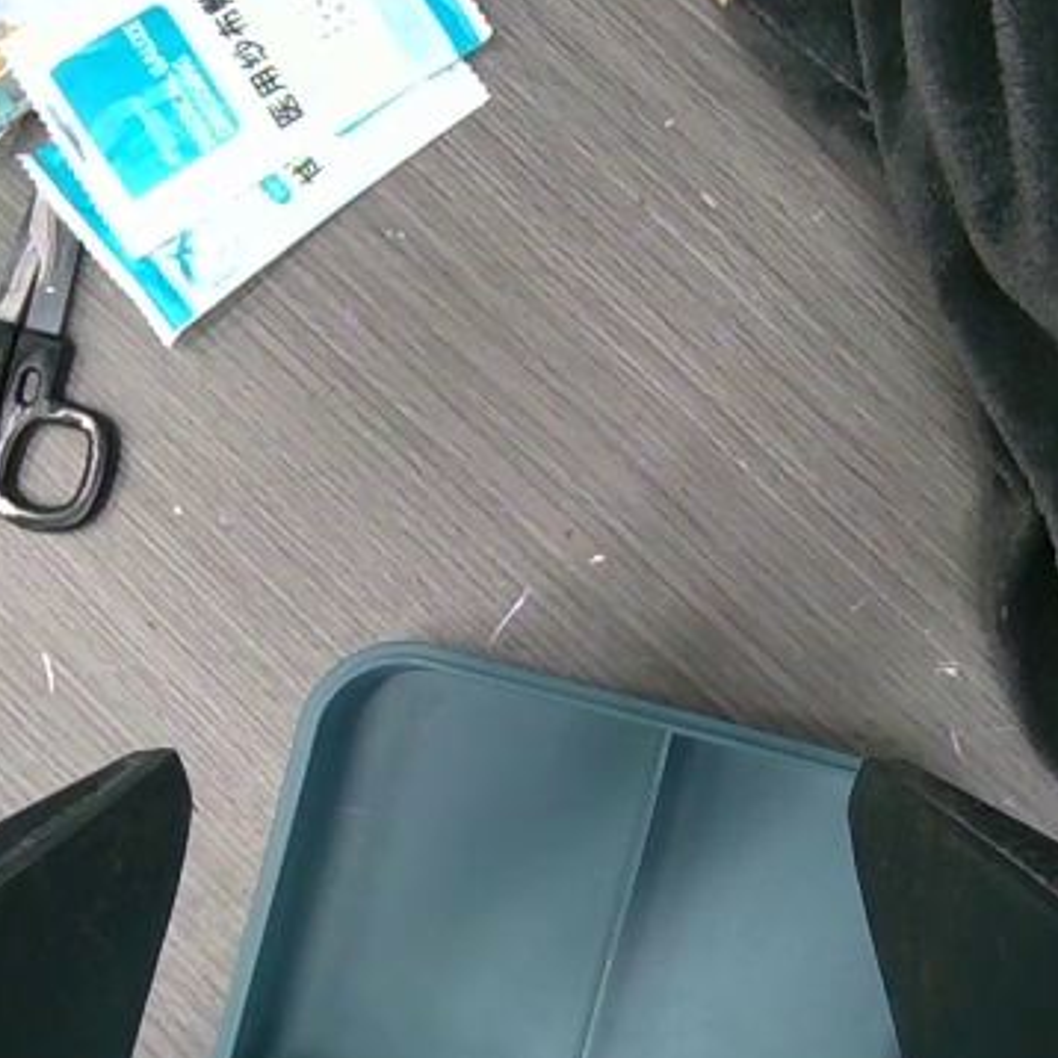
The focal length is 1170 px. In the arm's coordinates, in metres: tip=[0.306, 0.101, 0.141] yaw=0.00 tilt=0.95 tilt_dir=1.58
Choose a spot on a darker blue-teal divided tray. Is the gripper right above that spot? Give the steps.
Darker blue-teal divided tray: at (548, 1044)
Spot straight below the gripper: (531, 761)
Error right in the picture ≈ 0.004 m
Error up in the picture ≈ -0.067 m
Picture right, in the arm's axes = (cos(yaw), sin(yaw)) = (cos(0.00), sin(0.00)) = (1.000, 0.000)
Picture up, in the arm's axes = (-sin(yaw), cos(yaw)) = (0.000, 1.000)
Move = error right · picture right + error up · picture up = 0.004 · (1.000, 0.000) + (-0.067) · (0.000, 1.000) = (0.004, -0.067) m
Target = tip + move = (0.306, 0.101) + (0.004, -0.067) = (0.310, 0.034) m
Length of the move = √(0.004² + (-0.067)²) = 0.067 m
Lined up (within 0.02 m)? 0.067 ≥ 0.02, so no
